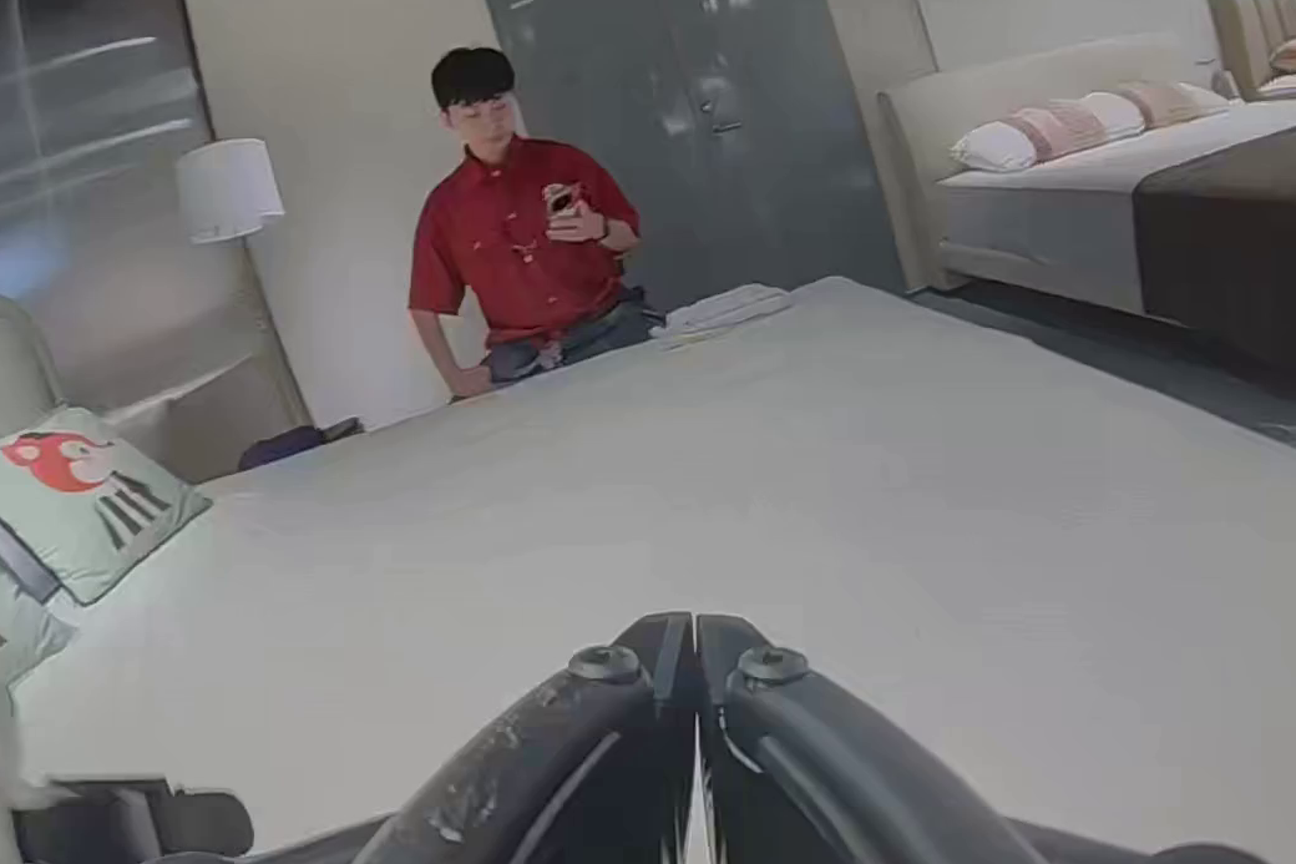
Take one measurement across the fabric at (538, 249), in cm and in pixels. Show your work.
Real span ≈ 53.2 cm
Opposite edges: (422, 210), (619, 276)
Span in pixels = √((619 − 422)² + (276 − 210)²) = 208 px
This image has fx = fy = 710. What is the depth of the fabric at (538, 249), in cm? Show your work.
Depth = focal length × real span / span in pixels = 710 × 53.2 / 208 = 181.6 cm
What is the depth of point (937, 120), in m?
2.866
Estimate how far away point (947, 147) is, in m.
2.862
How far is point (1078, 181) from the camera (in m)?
1.923
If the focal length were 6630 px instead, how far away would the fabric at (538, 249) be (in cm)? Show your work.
Depth = focal length × real span / span in pixels = 6630 × 53.2 / 208 = 1695.8 cm
